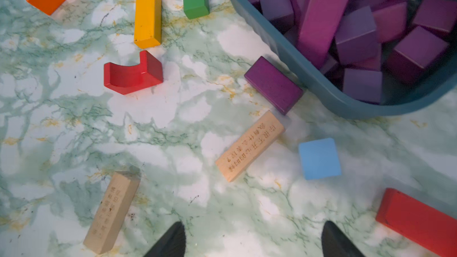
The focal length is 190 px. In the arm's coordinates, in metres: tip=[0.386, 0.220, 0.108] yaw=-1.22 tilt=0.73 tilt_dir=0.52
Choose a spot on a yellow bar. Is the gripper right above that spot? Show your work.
Yellow bar: pixel (147, 13)
Going straight down, the gripper lands at: (263, 205)
Offset right in the picture ≈ -0.145 m
Offset up in the picture ≈ 0.216 m
Picture right, in the arm's axes = (cos(yaw), sin(yaw)) = (cos(-1.22), sin(-1.22)) = (0.344, -0.939)
Picture up, in the arm's axes = (-sin(yaw), cos(yaw)) = (0.939, 0.344)
Move = offset right × picture right + offset up × picture up = -0.145 × (0.344, -0.939) + 0.216 × (0.939, 0.344) = (0.153, 0.210) m
Goal = tip + move = (0.386, 0.220) + (0.153, 0.210) = (0.539, 0.430) m
Distance to move = √(0.153² + 0.210²) = 0.260 m
Lined up (within 0.02 m)? 0.260 ≥ 0.02, so no
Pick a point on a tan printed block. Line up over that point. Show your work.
Tan printed block: pixel (249, 146)
Going straight down, the gripper lands at: (263, 205)
Offset right in the picture ≈ -0.011 m
Offset up in the picture ≈ 0.053 m
Picture right, in the arm's axes = (cos(yaw), sin(yaw)) = (cos(-1.22), sin(-1.22)) = (0.344, -0.939)
Picture up, in the arm's axes = (-sin(yaw), cos(yaw)) = (0.939, 0.344)
Move = offset right × picture right + offset up × picture up = -0.011 × (0.344, -0.939) + 0.053 × (0.939, 0.344) = (0.046, 0.029) m
Goal = tip + move = (0.386, 0.220) + (0.046, 0.029) = (0.432, 0.249) m
Distance to move = √(0.046² + 0.029²) = 0.054 m
Lined up before the move (within 0.02 m)? 0.054 ≥ 0.02, so no
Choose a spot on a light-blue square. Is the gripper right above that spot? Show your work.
Light-blue square: pixel (320, 159)
Going straight down, the gripper lands at: (263, 205)
Offset right in the picture ≈ 0.050 m
Offset up in the picture ≈ 0.039 m
Picture right, in the arm's axes = (cos(yaw), sin(yaw)) = (cos(-1.22), sin(-1.22)) = (0.344, -0.939)
Picture up, in the arm's axes = (-sin(yaw), cos(yaw)) = (0.939, 0.344)
Move = offset right × picture right + offset up × picture up = 0.050 × (0.344, -0.939) + 0.039 × (0.939, 0.344) = (0.054, -0.034) m
Goal = tip + move = (0.386, 0.220) + (0.054, -0.034) = (0.440, 0.186) m
Distance to move = √(0.054² + (-0.034)²) = 0.064 m
Lined up (within 0.02 m)? 0.064 ≥ 0.02, so no
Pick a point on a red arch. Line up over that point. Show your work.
Red arch: pixel (133, 72)
Going straight down, the gripper lands at: (263, 205)
Offset right in the picture ≈ -0.155 m
Offset up in the picture ≈ 0.140 m
Picture right, in the arm's axes = (cos(yaw), sin(yaw)) = (cos(-1.22), sin(-1.22)) = (0.344, -0.939)
Picture up, in the arm's axes = (-sin(yaw), cos(yaw)) = (0.939, 0.344)
Move = offset right × picture right + offset up × picture up = -0.155 × (0.344, -0.939) + 0.140 × (0.939, 0.344) = (0.078, 0.194) m
Goal = tip + move = (0.386, 0.220) + (0.078, 0.194) = (0.464, 0.414) m
Distance to move = √(0.078² + 0.194²) = 0.209 m
Lined up before the move (within 0.02 m)? 0.209 ≥ 0.02, so no
